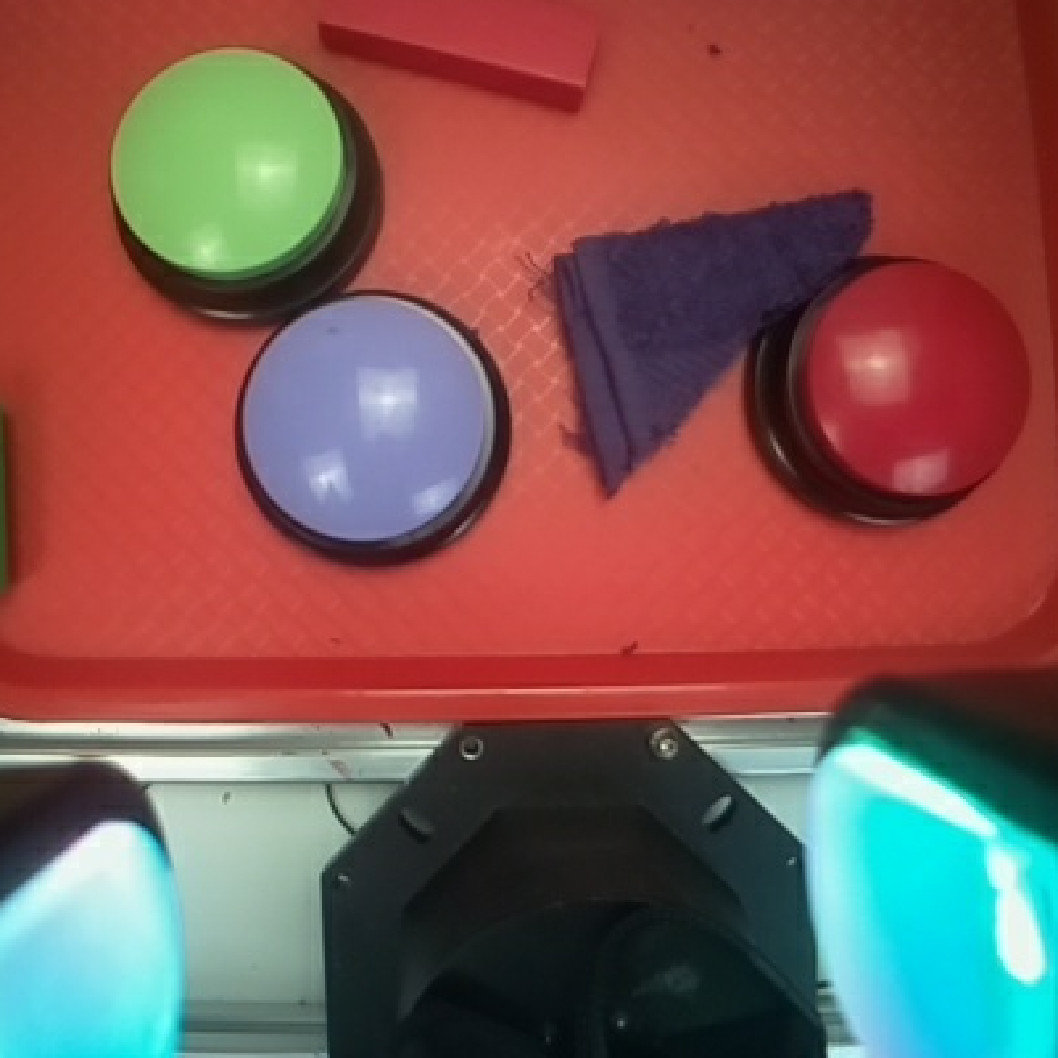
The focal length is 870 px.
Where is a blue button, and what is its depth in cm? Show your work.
Location: (370, 426)
Opposite edges: (370, 294), (370, 558)
Size in the image = 558 - 294 = 264 px
Real size ≈ 7.9 cm
Distance = focal length · real size / size in the image = 870 · 7.9 / 264 = 26.0 cm
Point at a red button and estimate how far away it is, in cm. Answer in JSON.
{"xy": [914, 383], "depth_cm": 25.4}
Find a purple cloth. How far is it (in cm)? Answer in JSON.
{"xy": [679, 317], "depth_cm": 27.4}
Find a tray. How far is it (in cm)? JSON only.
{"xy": [492, 647], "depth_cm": 28.5}
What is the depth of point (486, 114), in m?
0.292
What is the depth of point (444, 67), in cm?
28.6
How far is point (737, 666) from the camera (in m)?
0.280
